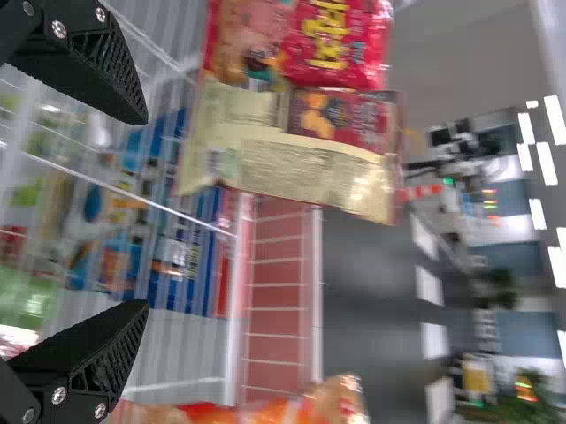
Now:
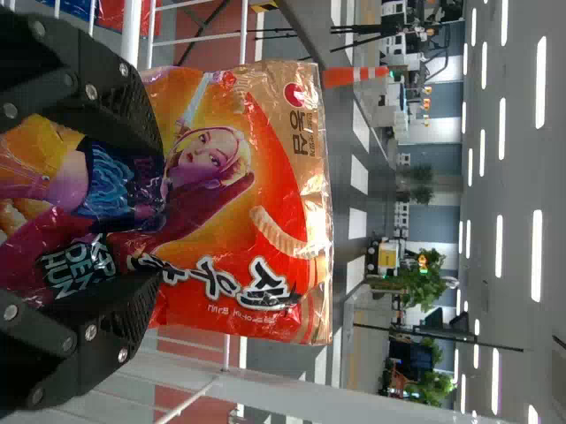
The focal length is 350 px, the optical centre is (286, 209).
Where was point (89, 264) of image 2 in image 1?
out of view
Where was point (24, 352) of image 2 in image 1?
on the gripper
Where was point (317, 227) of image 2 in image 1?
out of view
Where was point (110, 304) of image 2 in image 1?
on the gripper
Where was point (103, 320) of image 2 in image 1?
on the gripper
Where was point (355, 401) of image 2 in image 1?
out of view
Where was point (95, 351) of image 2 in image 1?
on the gripper
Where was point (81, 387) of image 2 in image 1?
on the gripper
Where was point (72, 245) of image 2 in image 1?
out of view
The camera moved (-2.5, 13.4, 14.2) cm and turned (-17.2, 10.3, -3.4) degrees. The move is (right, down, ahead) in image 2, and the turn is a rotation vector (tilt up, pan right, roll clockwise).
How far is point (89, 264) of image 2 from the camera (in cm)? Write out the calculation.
Same point in image 1: out of view, so can't triangulate
Depth ≈ 15.1 cm
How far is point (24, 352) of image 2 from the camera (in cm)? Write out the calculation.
Same point in image 1: it moves with the camera, so can't triangulate
Depth ≈ 9.2 cm
